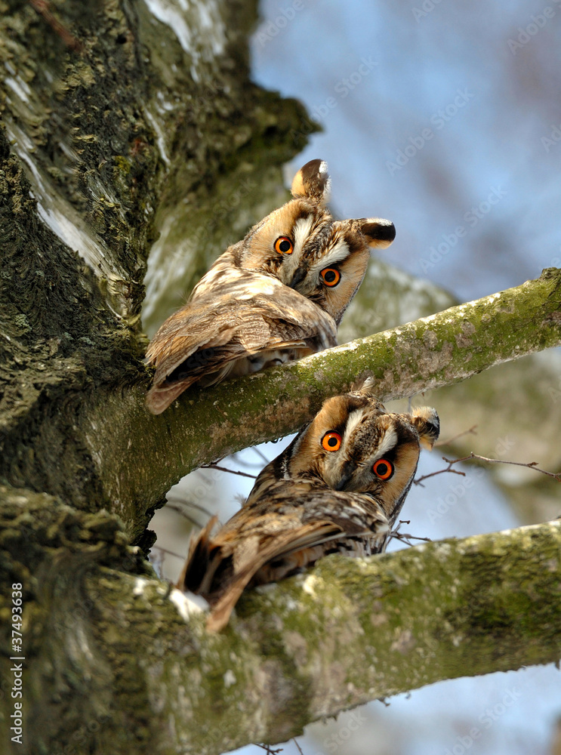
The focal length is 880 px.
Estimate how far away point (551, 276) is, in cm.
87.5
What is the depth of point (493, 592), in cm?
58.6
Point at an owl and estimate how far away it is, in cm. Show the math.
Pixel: (314, 501)
Edges: (194, 592), (429, 408)
Apparent span = sqrt((429 - 194)^2 + (592 - 408)^2) = 298 px
Actual span: about 27.0 cm
Distance = focal length * actual span / apparent span = 880 * 27.0 / 298 = 79.7 cm
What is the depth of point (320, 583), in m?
0.594
